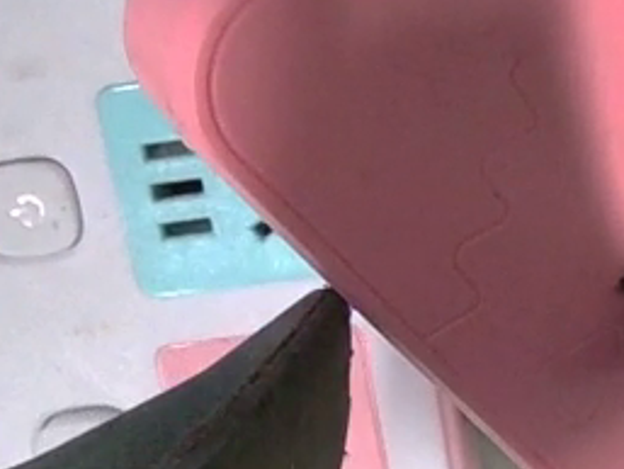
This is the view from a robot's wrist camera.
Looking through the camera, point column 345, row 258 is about 11.5cm away.
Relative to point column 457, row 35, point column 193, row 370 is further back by 6.8cm.
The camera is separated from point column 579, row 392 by 14.2cm.
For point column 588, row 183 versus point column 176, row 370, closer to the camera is point column 588, row 183.
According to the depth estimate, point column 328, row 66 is 10.4cm from the camera.
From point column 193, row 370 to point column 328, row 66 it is 8.5cm.
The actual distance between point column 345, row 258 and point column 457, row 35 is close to 2.7cm.
